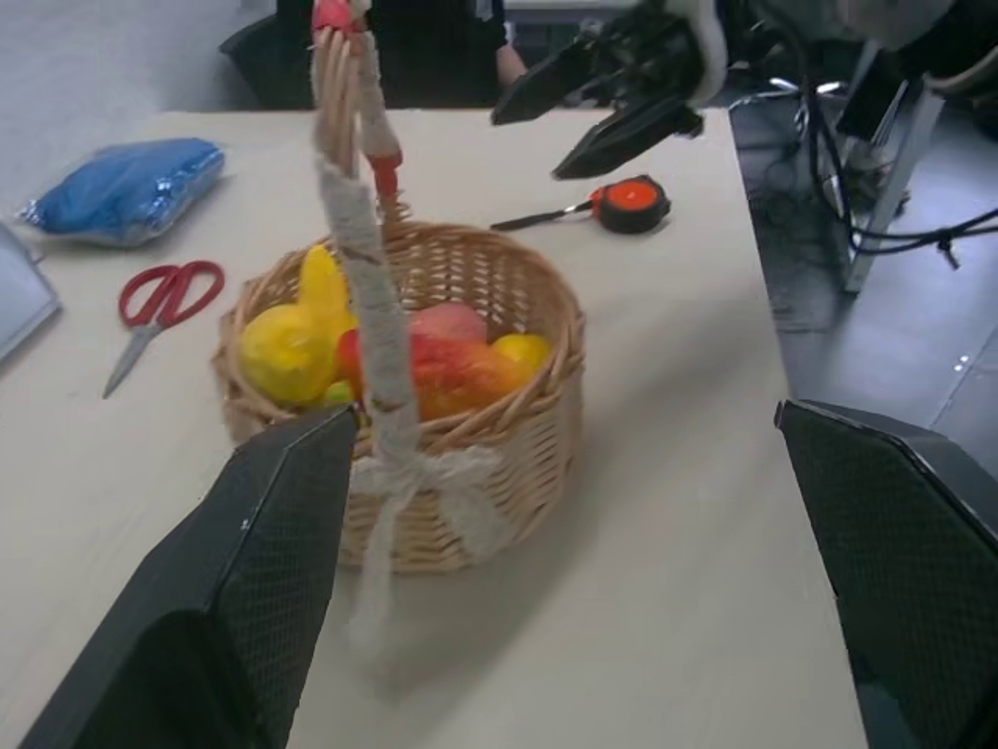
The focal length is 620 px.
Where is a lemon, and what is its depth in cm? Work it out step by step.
Pixel: (286, 347)
Edges: (248, 324), (330, 383)
Apparent span = sqrt((330 - 248)^2 + (383 - 324)^2) = 101 px
Physical span ≈ 5.4 cm
Depth = focal length * physical span / apparent span = 620 * 5.4 / 101 = 33.1 cm
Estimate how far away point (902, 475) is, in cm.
7.1
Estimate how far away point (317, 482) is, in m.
0.08
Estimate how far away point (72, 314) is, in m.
0.52
